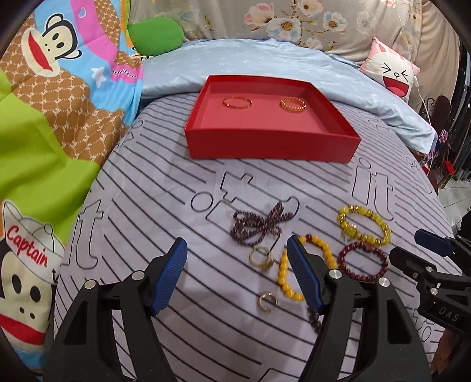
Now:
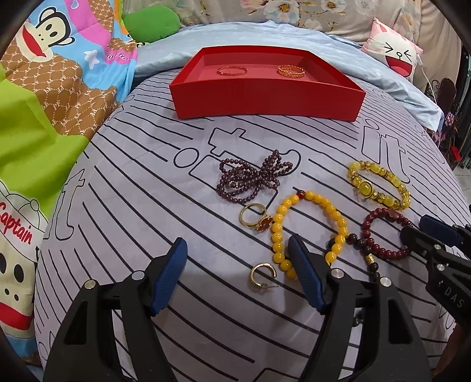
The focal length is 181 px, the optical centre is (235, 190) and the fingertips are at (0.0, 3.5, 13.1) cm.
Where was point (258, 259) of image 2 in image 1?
[264, 290]
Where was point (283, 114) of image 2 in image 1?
[285, 158]
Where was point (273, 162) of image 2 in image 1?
[277, 213]
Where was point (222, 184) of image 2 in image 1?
[235, 230]
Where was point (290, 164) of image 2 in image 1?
[292, 214]
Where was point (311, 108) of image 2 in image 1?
[311, 154]
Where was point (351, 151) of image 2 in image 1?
[342, 195]
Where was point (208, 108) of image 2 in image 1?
[220, 152]
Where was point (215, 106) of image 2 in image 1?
[226, 151]
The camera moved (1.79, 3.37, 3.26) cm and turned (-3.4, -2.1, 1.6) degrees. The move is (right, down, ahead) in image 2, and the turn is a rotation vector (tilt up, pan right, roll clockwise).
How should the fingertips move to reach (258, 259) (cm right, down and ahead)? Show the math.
Same point in image 1: (264, 290)
Lens distortion: too large to triangulate
Estimated depth ≈ 11.6 cm
Right of the camera ≈ 1.5 cm
Down from the camera ≈ 4.7 cm
Offset = (right, down, depth) - fingertips = (1.5, 4.7, 11.6) - (0.0, 3.5, 13.1) = (1.5, 1.2, -1.5) cm
Between the fingers? yes
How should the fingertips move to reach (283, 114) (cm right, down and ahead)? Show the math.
Same point in image 1: (285, 158)
Lens distortion: too large to triangulate
Estimated depth ≈ 20.3 cm
Right of the camera ≈ 5.8 cm
Down from the camera ≈ -9.4 cm
Offset = (right, down, depth) - fingertips = (5.8, -9.4, 20.3) - (0.0, 3.5, 13.1) = (5.8, -12.9, 7.2) cm
Between the fingers? no
